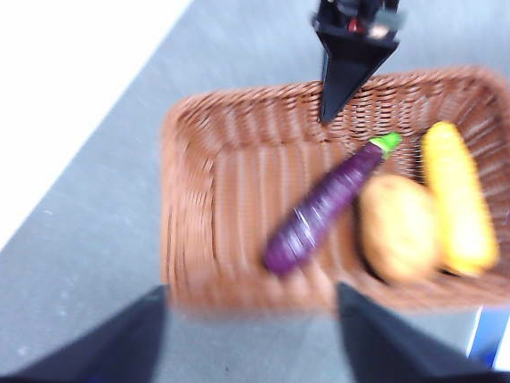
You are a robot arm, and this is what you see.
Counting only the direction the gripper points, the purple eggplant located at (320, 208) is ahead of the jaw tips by 9.3 inches.
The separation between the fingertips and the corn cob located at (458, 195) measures 11.4 inches.
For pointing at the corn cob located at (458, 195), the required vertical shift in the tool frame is down.
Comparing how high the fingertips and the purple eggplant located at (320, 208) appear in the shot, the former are lower.
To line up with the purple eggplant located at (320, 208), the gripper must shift right.
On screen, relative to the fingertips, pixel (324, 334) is lower.
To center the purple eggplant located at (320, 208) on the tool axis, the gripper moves 2.5 inches right and 2.1 inches down.
